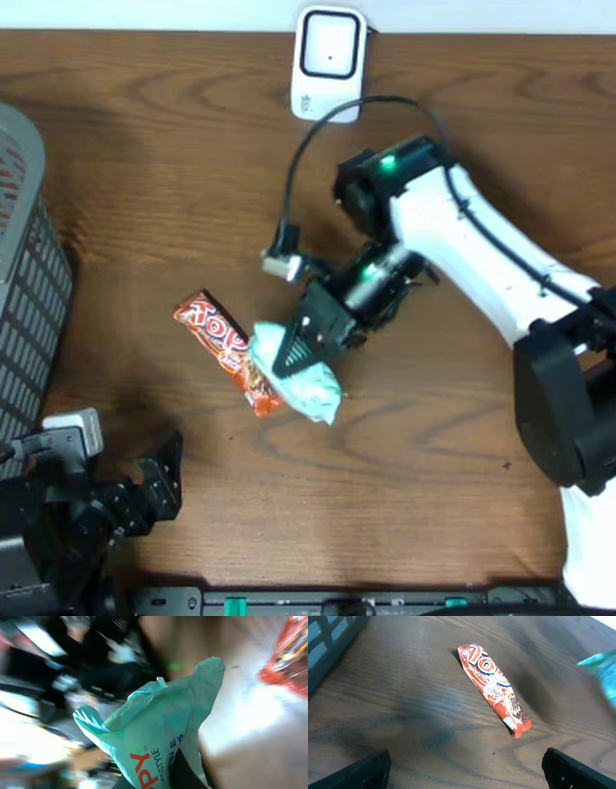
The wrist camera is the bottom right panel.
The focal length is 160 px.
What distance separates the candy bar at pixel x=493, y=688 from the camera?
Answer: 23.4 cm
How about the candy bar at pixel x=493, y=688, does it exceed 9 cm across? Answer yes or no.
Answer: no
length the candy bar at pixel x=493, y=688 please
Answer: 16.2 cm
